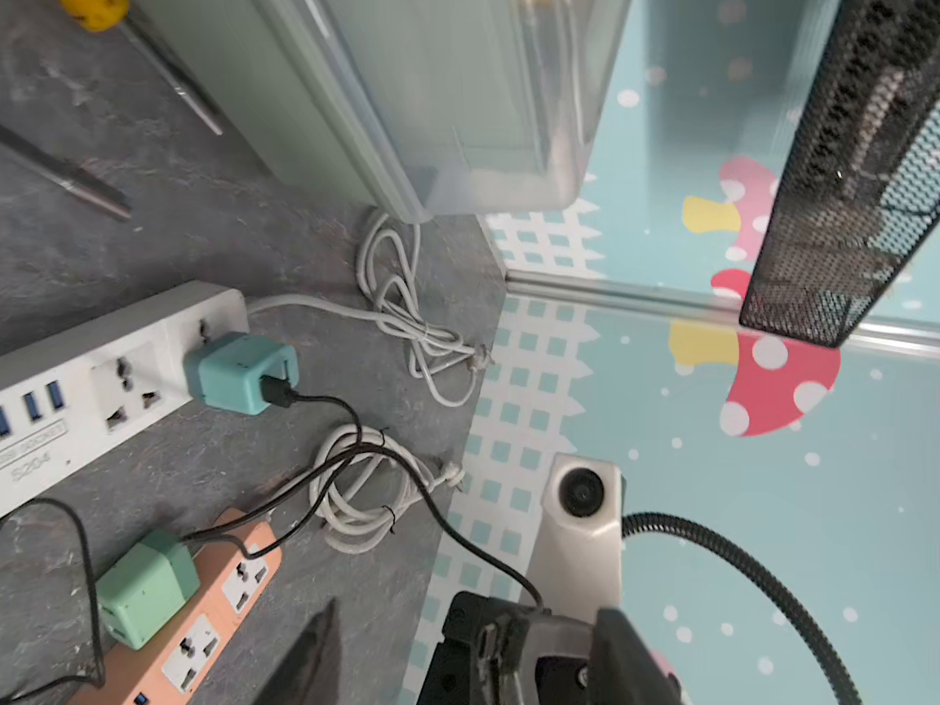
Prompt: How far is the teal adapter from where the picture was taken, in m?
Response: 0.282

Prompt: right of the claw: the teal adapter? Write 1 for yes and 0 for no.
Response: 0

